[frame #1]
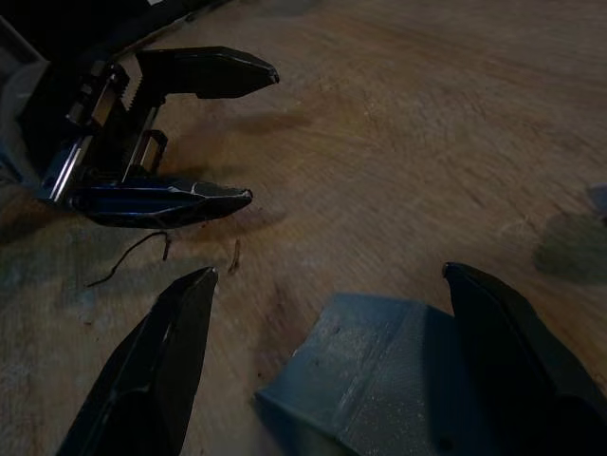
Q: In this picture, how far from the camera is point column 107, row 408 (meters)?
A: In this image, the depth of point column 107, row 408 is roughly 0.061 m.
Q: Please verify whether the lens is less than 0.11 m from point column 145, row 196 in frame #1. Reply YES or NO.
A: NO
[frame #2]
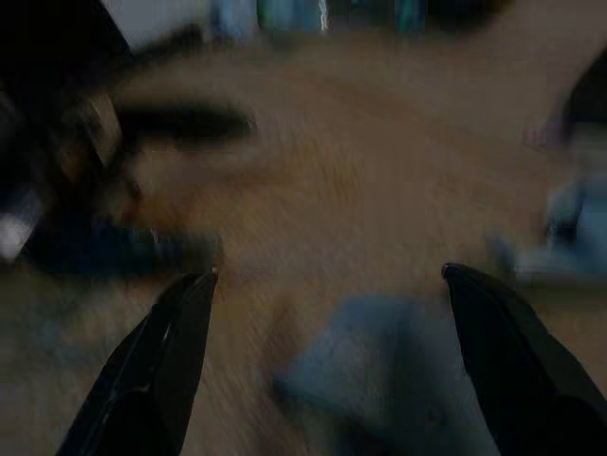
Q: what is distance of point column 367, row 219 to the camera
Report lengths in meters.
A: Point column 367, row 219 has a depth from the camera of 0.187 m.
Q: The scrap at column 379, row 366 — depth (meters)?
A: The depth of the scrap at column 379, row 366 is 0.134 m.
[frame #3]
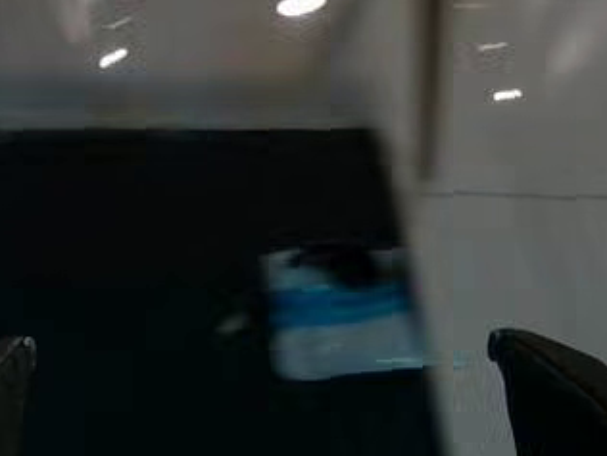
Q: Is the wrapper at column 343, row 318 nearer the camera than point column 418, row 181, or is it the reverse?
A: Weighing the wrapper at column 343, row 318 against point column 418, row 181 for camera distance, the nearer is the wrapper at column 343, row 318.
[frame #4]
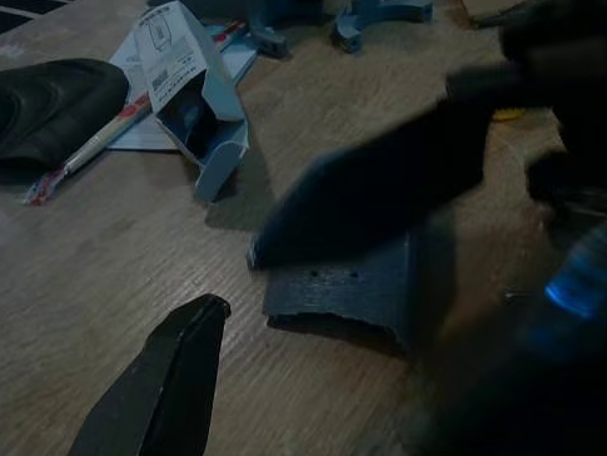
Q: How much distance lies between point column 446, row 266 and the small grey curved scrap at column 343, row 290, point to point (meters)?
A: Point column 446, row 266 and the small grey curved scrap at column 343, row 290 are 0.035 m apart.
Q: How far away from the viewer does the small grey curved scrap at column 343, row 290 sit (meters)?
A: The camera is separated from the small grey curved scrap at column 343, row 290 by 0.160 m.
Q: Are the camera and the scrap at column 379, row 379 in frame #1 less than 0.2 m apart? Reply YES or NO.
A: YES
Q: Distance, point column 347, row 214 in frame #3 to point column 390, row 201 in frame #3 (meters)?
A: Going straight from point column 347, row 214 in frame #3 to point column 390, row 201 in frame #3 covers 0.066 m.
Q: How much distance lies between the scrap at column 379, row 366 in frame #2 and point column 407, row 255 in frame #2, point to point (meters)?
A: The straight-line distance between the scrap at column 379, row 366 in frame #2 and point column 407, row 255 in frame #2 is 0.051 m.
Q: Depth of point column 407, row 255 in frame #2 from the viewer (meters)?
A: As far as I can tell, point column 407, row 255 in frame #2 is 0.165 m from the camera.
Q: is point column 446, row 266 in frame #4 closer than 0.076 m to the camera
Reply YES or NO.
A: NO
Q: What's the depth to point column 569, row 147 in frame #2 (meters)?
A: Point column 569, row 147 in frame #2 sits 0.183 m from the camera.
